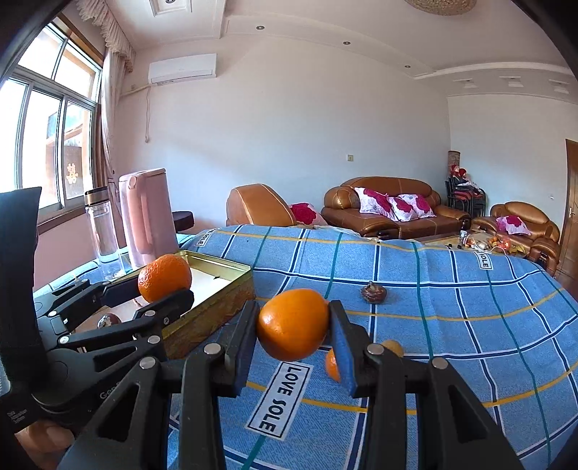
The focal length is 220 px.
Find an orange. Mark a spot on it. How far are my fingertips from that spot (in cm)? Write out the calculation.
Where the fingertips would meet: pixel (293, 310), depth ≈ 12.9 cm
Orange: pixel (293, 320), depth ≈ 9.8 cm
Ahead = object depth − fingertip depth = 9.8 − 12.9 = -3.1 cm
Right of the fingertips ≈ 0.0 cm
Down from the fingertips ≈ -0.4 cm
Straight-line distance = √(ahead² + right² + down²) = √((-3.1)² + 0.0² + (-0.4)²) = 3.1 cm
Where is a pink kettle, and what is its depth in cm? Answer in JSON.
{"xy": [145, 204], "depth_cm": 37.8}
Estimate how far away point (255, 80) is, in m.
2.039
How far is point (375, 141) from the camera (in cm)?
276.7
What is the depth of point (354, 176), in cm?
283.7
